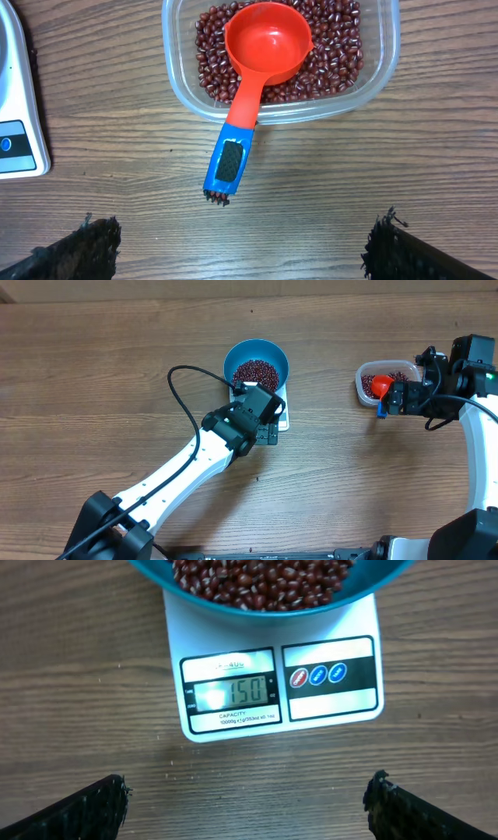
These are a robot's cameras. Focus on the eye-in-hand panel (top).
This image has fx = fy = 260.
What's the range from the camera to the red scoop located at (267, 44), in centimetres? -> about 22 centimetres
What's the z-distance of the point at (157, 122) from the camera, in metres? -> about 0.27 metres
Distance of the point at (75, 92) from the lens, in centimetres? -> about 28 centimetres
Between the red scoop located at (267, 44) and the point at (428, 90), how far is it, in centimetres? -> about 15 centimetres
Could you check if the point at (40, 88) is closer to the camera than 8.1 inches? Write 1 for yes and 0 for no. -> 0
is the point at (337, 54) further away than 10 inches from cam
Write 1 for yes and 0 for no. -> 0
